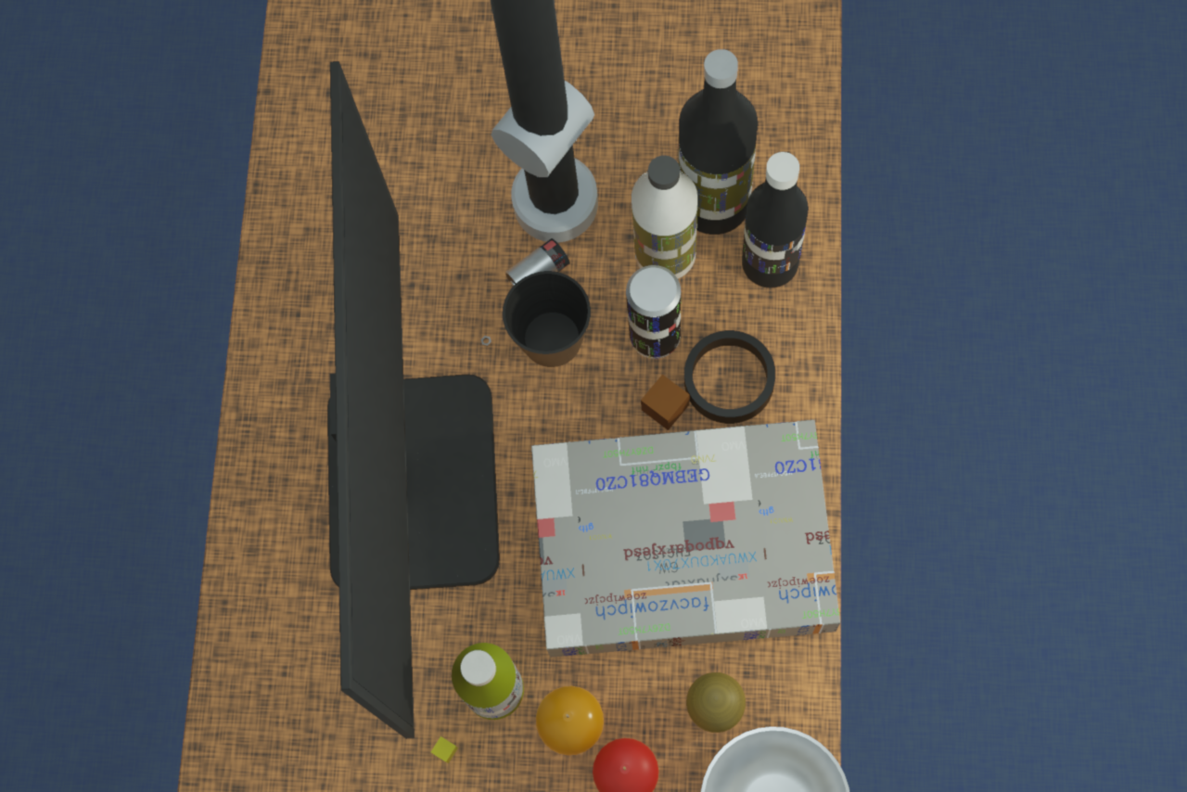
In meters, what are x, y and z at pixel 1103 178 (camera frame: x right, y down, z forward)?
(0.759, -0.324, 2.566)

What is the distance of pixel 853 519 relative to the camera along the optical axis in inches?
95.59

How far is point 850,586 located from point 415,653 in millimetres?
881

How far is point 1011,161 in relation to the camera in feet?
8.469

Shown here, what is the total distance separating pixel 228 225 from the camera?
261.0cm

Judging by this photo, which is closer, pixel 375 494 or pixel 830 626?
pixel 375 494

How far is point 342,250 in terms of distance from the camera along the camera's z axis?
140.0 cm

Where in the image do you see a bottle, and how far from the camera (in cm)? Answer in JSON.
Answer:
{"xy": [488, 681], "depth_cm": 154.7}

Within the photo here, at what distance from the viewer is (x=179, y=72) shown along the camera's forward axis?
2.693 m

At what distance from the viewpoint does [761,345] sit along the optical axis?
69.00 inches

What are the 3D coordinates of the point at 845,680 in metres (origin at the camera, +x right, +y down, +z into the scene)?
(0.345, 0.389, 2.361)

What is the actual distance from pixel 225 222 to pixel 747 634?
1.285m

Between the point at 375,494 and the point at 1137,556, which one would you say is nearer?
the point at 375,494

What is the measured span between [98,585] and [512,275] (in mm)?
995

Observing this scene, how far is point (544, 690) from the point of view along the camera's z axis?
168.1 cm

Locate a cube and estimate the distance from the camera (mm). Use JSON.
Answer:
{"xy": [444, 749], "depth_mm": 1651}

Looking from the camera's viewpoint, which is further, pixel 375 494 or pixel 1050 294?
pixel 1050 294

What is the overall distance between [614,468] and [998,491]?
3.022 ft

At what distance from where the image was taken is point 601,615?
1651mm
